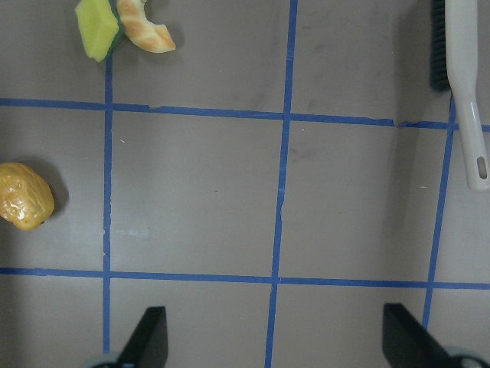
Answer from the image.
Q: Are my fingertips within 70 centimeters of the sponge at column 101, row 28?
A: yes
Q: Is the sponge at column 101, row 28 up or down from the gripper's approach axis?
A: up
